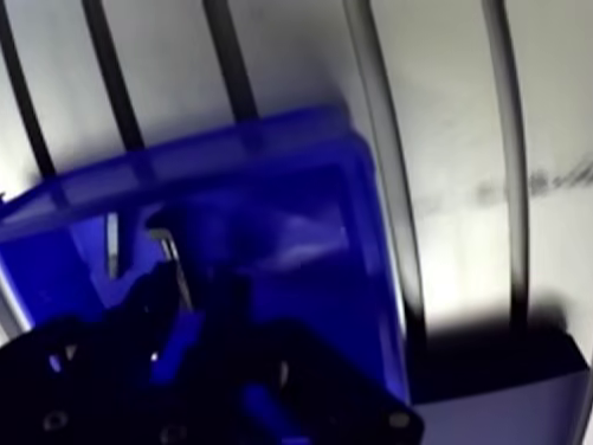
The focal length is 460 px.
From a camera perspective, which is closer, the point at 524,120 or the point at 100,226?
the point at 524,120

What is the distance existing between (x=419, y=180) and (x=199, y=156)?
0.087 m

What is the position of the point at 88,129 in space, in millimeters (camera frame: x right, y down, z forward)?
(-89, -40, 177)

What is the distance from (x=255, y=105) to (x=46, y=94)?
0.094 meters

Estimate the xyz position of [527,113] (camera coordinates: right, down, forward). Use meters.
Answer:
(0.089, -0.042, 0.154)

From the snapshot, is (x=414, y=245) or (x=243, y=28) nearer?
(x=243, y=28)

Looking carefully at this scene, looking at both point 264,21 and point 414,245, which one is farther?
point 414,245

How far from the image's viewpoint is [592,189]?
16.2 centimetres

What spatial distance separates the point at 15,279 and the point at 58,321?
7.2 cm

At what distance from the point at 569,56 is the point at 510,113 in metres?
0.035

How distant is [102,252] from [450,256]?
0.156 m

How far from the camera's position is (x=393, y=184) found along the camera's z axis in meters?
0.177

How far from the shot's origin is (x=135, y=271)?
0.655 feet

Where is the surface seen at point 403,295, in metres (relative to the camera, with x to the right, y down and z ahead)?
(0.047, 0.032, 0.196)

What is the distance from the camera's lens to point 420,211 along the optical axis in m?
0.175

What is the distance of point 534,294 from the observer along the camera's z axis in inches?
7.23

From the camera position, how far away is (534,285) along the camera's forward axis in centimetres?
18.2

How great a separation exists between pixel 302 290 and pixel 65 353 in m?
0.102

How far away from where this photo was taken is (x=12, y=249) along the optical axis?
171mm

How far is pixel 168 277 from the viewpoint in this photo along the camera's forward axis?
157mm

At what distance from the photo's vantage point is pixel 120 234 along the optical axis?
0.188 m
